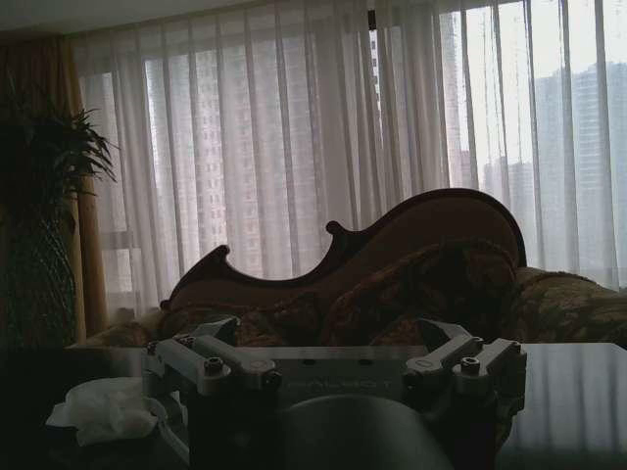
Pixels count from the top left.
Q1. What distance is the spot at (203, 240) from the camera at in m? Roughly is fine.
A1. 2.5 m

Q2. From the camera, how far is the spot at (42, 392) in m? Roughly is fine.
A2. 0.4 m

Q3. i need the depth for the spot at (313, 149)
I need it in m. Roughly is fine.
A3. 2.3 m

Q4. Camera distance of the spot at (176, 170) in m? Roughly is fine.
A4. 2.5 m

